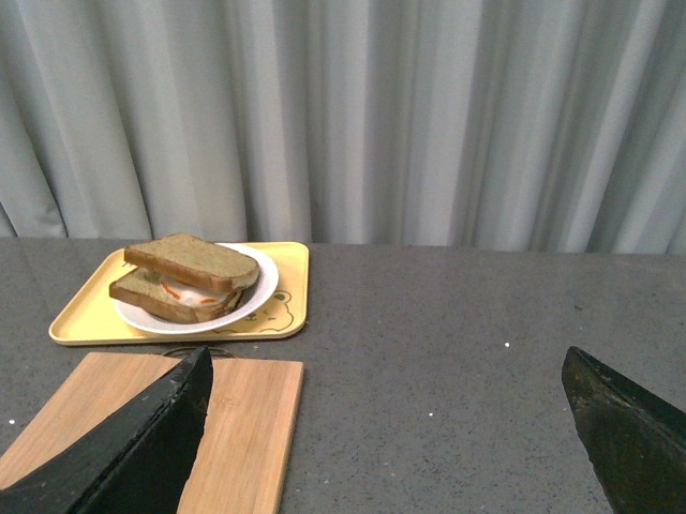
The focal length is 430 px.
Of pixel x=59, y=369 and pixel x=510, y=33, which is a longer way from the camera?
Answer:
pixel x=510, y=33
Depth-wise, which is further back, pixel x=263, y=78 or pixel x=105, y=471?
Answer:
pixel x=263, y=78
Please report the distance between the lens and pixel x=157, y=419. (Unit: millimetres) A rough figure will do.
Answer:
75
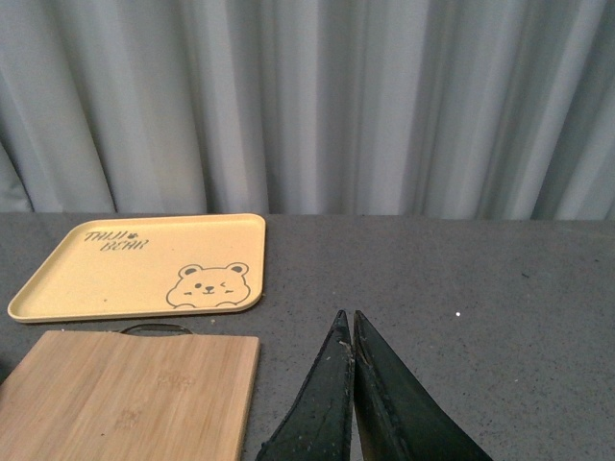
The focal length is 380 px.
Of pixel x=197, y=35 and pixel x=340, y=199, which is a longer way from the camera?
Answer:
pixel x=340, y=199
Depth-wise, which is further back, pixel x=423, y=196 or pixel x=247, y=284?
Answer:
pixel x=423, y=196
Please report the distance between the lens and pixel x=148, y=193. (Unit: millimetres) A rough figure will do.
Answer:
662
